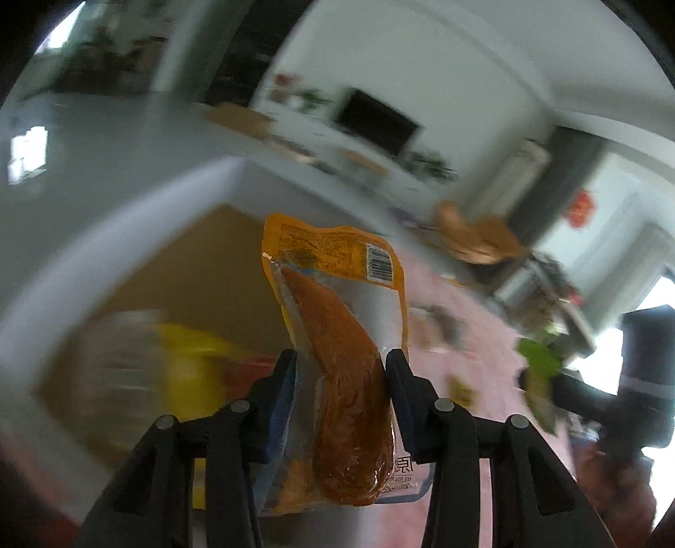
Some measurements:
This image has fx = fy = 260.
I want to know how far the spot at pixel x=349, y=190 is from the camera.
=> about 254 centimeters
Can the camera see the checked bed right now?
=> no
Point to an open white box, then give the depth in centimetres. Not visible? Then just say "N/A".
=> x=139, y=236, 26 centimeters
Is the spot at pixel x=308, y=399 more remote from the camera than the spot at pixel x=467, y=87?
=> no
